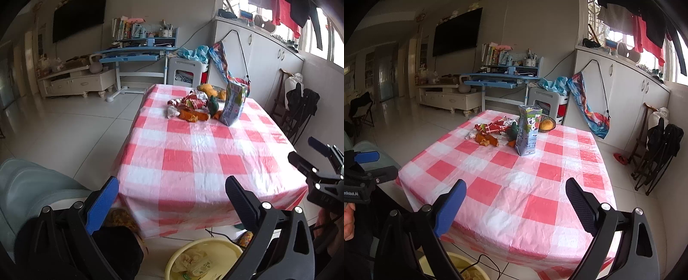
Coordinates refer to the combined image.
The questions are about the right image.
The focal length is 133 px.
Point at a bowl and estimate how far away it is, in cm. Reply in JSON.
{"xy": [547, 125], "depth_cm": 47.3}
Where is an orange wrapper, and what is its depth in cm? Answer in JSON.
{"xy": [486, 142], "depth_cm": 36.6}
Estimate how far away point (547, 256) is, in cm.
13.8
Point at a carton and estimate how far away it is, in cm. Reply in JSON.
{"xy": [529, 131], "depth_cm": 30.4}
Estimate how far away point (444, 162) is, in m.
0.28
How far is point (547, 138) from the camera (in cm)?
43.9
